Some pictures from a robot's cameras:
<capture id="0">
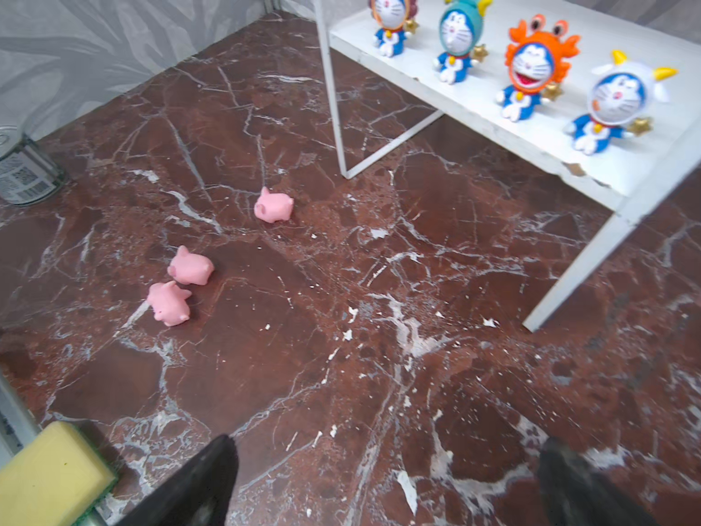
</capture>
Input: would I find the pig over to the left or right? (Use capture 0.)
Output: left
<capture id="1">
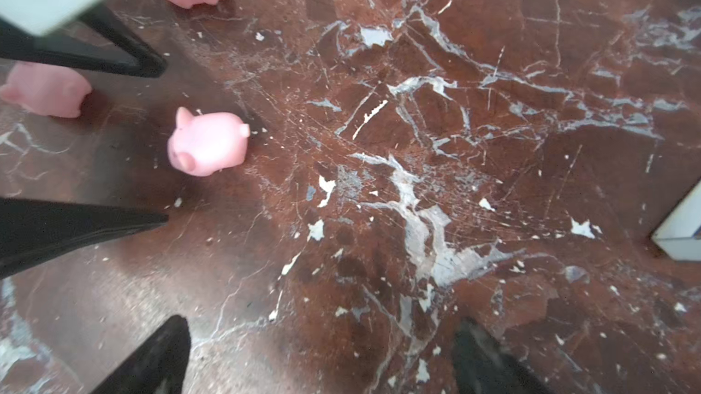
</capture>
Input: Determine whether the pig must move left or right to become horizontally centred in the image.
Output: right
